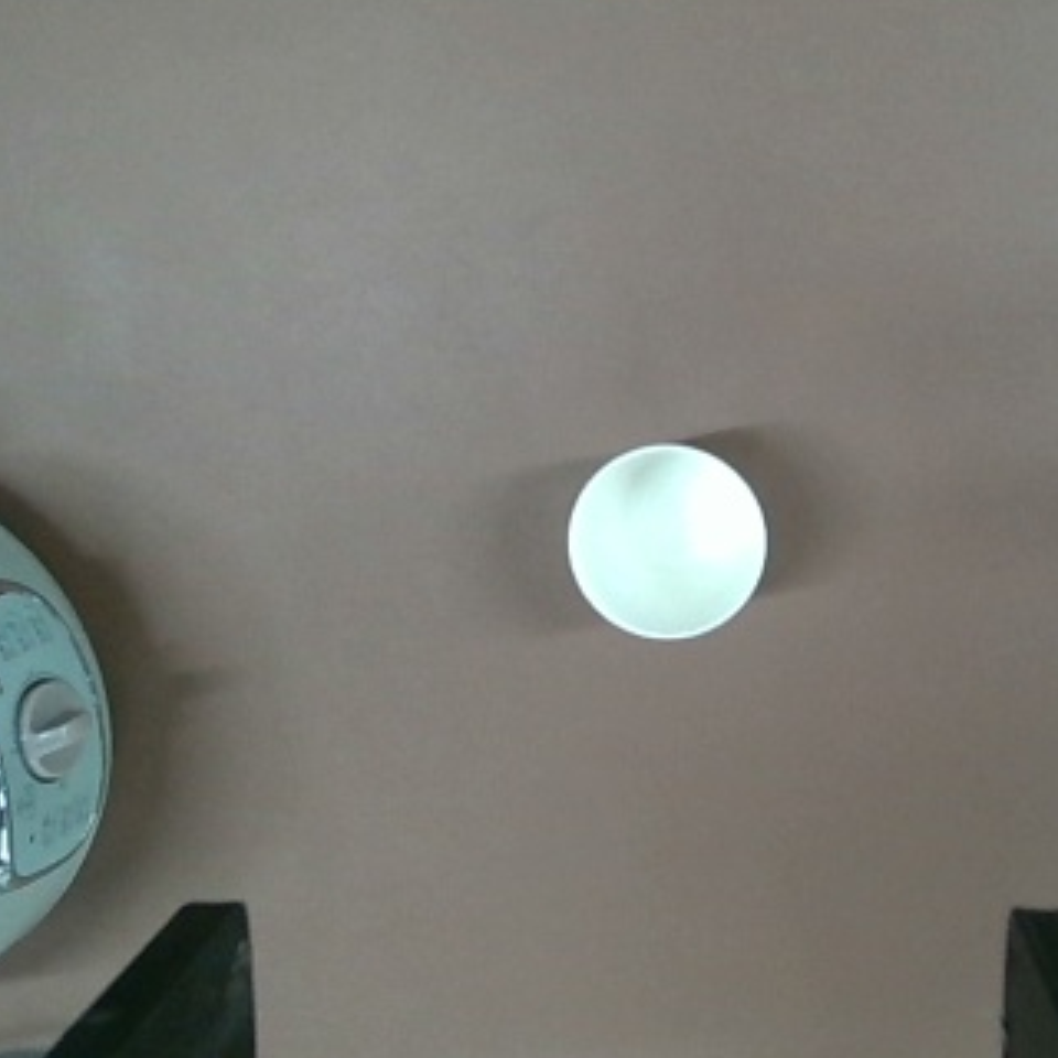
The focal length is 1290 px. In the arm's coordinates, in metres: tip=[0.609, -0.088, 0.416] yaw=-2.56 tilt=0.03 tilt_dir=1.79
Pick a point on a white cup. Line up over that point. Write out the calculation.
White cup: at (666, 543)
Going straight down, the gripper lands at: (692, 550)
Error right in the image ~ -0.010 m
Error up in the image ~ 0.003 m
Image right, in the arm's axes = (cos(yaw), sin(yaw)) = (cos(-2.56), sin(-2.56)) = (-0.836, -0.549)
Image up, in the arm's axes = (-sin(yaw), cos(yaw)) = (0.549, -0.836)
Move = error right * image right + error up * image up = -0.010 * (-0.836, -0.549) + 0.003 * (0.549, -0.836) = (0.010, 0.003) m
Target = tip + move = (0.609, -0.088) + (0.010, 0.003) = (0.619, -0.085) m
Length of the move = sqrt(0.010**2 + 0.003**2) = 0.010 m
Lined up before the move (within 0.02 m)? 0.010 < 0.02, so yes
